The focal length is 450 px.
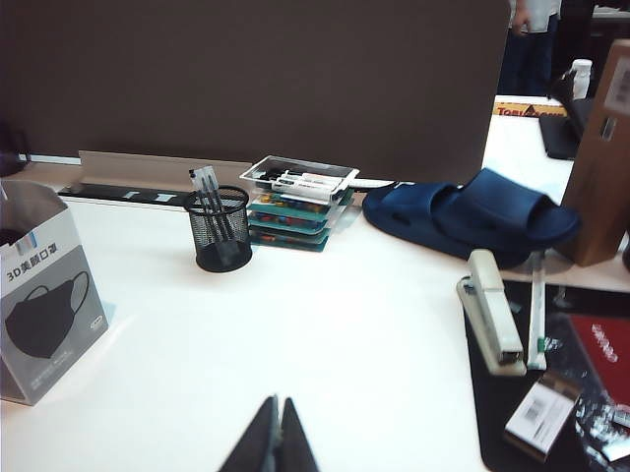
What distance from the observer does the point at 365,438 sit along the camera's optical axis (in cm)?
41.8

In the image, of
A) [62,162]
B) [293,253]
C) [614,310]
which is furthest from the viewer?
[62,162]

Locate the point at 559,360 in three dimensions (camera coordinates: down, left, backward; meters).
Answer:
(0.136, -0.258, -0.485)

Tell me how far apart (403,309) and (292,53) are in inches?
18.29

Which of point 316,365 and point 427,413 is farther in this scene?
point 316,365

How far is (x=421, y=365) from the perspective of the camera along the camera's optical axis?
1.611 feet

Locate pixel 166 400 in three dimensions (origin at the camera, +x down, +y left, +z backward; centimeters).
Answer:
(16.9, 15.6, -45.8)

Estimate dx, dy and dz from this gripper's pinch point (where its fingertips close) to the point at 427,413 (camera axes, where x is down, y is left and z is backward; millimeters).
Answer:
(138, -113, -343)

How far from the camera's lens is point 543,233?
587mm

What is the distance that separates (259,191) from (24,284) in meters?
0.386

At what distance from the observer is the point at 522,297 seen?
578 mm

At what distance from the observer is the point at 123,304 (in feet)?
1.927

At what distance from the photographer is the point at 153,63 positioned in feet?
2.667

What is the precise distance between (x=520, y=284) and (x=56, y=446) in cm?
56.2

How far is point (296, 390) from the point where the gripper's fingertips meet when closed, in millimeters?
389

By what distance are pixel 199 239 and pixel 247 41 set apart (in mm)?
358

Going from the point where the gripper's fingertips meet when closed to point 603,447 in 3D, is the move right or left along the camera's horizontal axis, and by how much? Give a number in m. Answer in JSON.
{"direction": "right", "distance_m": 0.261}

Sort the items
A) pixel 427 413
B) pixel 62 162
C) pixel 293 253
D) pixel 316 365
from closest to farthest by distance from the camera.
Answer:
pixel 427 413 → pixel 316 365 → pixel 293 253 → pixel 62 162

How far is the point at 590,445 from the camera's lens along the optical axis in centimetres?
40.0

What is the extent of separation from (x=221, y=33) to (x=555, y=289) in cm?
65.1

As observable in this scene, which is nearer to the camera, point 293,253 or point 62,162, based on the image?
point 293,253

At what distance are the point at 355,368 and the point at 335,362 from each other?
24mm

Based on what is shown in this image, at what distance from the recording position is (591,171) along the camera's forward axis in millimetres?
596

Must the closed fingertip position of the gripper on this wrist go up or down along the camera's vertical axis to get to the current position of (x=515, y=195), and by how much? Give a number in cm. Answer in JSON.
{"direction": "up", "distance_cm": 9.1}

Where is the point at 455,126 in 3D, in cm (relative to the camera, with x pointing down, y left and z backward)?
(-18.4, -22.9, -76.4)

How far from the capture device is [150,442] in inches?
16.44

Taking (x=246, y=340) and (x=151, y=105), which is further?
(x=151, y=105)
